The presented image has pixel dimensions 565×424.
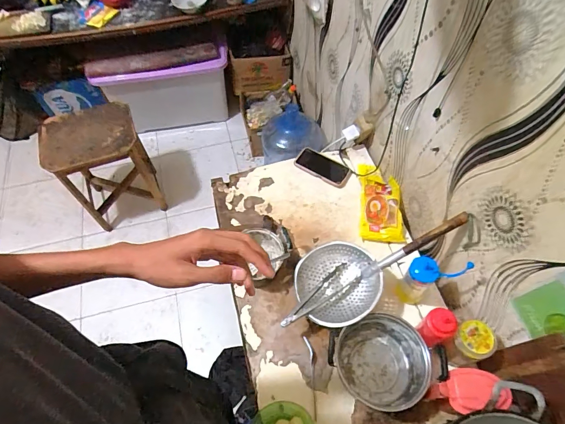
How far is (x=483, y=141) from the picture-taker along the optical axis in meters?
0.650

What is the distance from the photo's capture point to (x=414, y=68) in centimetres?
80.0

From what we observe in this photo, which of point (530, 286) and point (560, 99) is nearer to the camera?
point (560, 99)

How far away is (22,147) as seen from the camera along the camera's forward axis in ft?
6.147

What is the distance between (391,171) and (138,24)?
110.1cm

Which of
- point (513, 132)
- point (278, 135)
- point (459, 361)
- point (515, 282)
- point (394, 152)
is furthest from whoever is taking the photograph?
point (278, 135)

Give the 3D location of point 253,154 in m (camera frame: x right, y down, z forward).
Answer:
(-0.156, -0.307, 1.867)

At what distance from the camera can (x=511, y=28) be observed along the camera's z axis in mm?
545

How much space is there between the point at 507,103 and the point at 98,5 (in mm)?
1449

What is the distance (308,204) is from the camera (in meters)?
1.033

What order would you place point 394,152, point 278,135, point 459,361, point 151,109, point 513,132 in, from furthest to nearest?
1. point 151,109
2. point 278,135
3. point 394,152
4. point 459,361
5. point 513,132

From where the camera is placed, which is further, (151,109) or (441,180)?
(151,109)

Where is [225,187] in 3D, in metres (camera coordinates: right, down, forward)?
(-0.174, -0.073, 1.066)

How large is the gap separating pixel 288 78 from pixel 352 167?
0.908 meters

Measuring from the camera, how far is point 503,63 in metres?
0.573

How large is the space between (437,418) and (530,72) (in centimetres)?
69.2

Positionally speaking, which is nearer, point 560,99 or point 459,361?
point 560,99

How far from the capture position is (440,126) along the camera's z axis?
2.517ft

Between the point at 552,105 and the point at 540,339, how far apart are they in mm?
399

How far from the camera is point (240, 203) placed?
1.053 meters

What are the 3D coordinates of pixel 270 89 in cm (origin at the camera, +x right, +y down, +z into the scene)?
(-6.3, -62.4, 178.4)

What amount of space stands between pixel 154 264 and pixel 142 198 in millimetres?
1314

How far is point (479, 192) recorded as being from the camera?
69.8 cm
